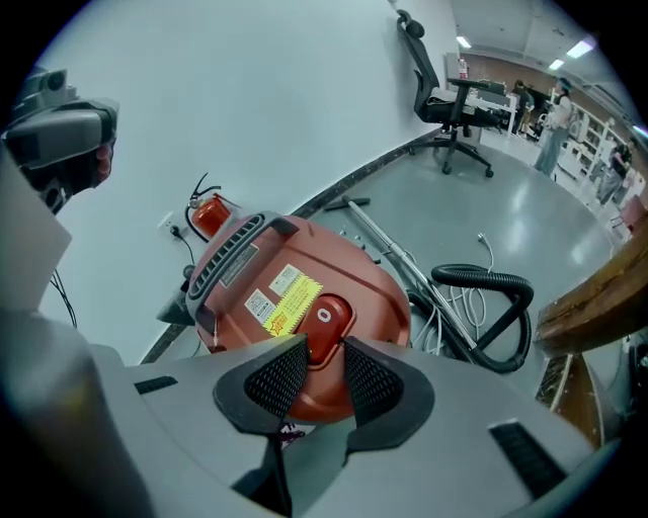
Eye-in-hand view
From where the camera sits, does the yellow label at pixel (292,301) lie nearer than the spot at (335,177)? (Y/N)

Y

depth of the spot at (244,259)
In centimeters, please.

16.8 cm

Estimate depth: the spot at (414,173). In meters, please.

0.906 m

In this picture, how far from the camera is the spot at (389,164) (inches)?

41.0 in

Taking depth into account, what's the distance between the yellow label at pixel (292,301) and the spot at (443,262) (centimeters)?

64.1 cm

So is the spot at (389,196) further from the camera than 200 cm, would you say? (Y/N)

N

